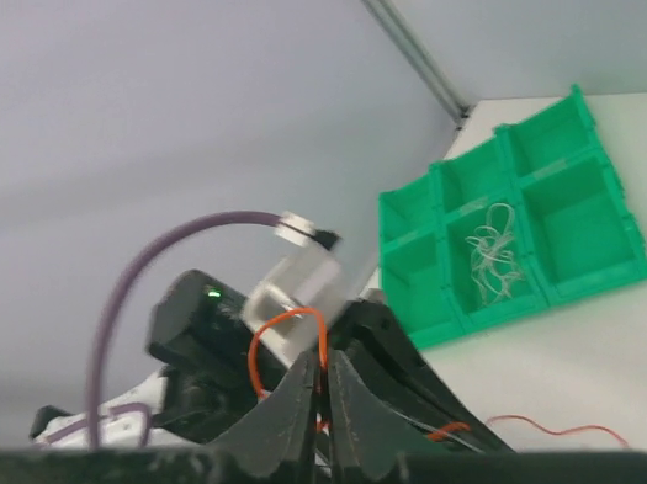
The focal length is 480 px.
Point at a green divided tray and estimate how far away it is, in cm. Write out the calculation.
Location: (534, 200)
Endpoints: (381, 278), (617, 179)
Size in pixels = sqrt((617 - 381)^2 + (278 - 179)^2) = 256 px
Physical size: about 36.4 cm
Depth = focal length * physical size / size in pixels = 480 * 36.4 / 256 = 68.2 cm
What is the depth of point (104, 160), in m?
0.694
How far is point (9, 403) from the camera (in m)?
0.723
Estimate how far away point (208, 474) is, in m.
0.039
